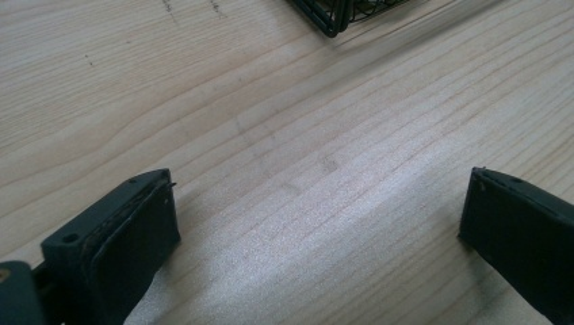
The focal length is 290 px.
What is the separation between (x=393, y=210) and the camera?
0.333ft

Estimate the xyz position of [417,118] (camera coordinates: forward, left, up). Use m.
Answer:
(0.118, -0.053, 0.018)

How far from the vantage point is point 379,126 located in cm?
11.7

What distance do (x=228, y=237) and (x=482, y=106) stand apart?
0.11 metres

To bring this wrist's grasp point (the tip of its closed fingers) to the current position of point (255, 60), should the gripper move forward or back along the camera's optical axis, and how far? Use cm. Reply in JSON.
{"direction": "forward", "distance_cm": 1.9}

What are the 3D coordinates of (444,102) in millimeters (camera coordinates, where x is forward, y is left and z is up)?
(122, -66, 25)

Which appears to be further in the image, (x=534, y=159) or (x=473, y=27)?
(x=473, y=27)

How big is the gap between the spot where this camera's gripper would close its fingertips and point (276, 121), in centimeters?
2.8

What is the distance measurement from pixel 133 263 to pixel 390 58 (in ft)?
0.41

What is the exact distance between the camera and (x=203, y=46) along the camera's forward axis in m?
0.14

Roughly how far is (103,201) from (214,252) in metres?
0.04

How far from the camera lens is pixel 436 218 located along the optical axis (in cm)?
10.0

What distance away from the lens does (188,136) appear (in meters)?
0.12

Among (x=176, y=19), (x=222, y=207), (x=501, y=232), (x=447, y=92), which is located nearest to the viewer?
(x=501, y=232)

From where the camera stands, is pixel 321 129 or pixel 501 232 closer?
pixel 501 232

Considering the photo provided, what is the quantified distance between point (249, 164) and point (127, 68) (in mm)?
74

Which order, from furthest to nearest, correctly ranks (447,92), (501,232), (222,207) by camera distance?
(447,92)
(222,207)
(501,232)

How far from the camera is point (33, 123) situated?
0.386 ft

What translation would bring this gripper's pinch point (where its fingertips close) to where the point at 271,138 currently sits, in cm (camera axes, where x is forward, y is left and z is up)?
(0.1, 1.6, 1.7)

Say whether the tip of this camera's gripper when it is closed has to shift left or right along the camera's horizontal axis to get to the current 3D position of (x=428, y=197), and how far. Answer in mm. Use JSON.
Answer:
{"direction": "right", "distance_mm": 40}

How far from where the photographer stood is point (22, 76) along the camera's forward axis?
128 mm

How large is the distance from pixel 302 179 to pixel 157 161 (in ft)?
0.18

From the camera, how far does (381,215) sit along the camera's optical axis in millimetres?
101

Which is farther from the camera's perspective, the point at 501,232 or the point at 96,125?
the point at 96,125

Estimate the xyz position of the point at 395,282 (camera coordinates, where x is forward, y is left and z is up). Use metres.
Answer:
(0.091, -0.034, -0.037)

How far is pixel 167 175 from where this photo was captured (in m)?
0.08
